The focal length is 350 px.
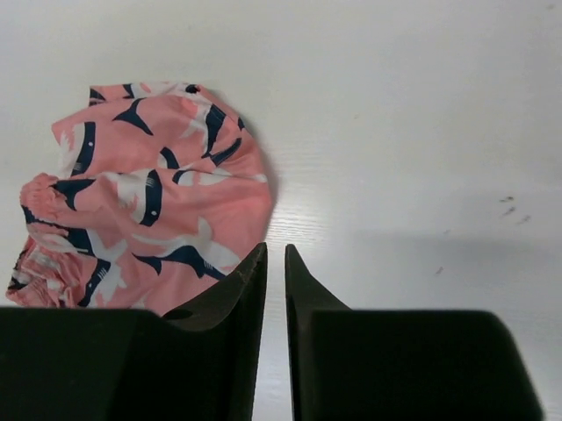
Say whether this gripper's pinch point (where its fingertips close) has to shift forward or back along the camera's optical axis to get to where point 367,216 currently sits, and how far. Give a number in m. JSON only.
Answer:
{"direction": "forward", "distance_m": 0.183}

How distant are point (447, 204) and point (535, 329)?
129 mm

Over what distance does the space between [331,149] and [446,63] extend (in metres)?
0.135

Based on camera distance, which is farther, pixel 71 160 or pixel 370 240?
pixel 71 160

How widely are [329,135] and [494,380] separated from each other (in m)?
0.328

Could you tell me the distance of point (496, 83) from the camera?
0.314 m

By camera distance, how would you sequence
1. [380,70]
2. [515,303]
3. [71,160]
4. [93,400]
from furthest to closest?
[71,160] → [380,70] → [515,303] → [93,400]

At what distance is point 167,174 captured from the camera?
33.7 cm

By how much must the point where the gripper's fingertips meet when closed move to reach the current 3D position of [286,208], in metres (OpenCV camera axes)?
(0.004, -0.019, 0.200)

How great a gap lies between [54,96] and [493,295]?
20.98 inches

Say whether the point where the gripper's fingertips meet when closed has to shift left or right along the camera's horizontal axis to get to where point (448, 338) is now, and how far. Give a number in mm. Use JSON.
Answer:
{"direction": "right", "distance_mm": 21}

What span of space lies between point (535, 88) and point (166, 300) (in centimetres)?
38.7

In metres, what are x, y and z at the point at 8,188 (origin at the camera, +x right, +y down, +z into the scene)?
(-0.353, -0.025, 0.428)

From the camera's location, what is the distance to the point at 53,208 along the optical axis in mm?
322

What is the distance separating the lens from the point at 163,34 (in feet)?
1.292

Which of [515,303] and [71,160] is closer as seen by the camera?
[515,303]

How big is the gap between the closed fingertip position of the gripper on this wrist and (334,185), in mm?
202

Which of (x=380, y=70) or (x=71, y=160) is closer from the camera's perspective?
(x=380, y=70)

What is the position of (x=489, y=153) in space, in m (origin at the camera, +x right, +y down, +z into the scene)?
(0.183, -0.050, 0.312)

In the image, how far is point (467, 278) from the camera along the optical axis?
0.310 metres

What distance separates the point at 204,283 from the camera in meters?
0.324

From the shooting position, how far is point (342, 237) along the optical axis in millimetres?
336

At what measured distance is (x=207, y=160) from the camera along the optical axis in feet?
1.101

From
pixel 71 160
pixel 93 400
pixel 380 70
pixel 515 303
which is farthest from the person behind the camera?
pixel 71 160

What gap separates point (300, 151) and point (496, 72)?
0.196 meters

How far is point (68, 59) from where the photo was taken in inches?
16.54

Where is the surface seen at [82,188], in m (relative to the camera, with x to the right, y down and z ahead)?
(-0.192, -0.018, 0.318)
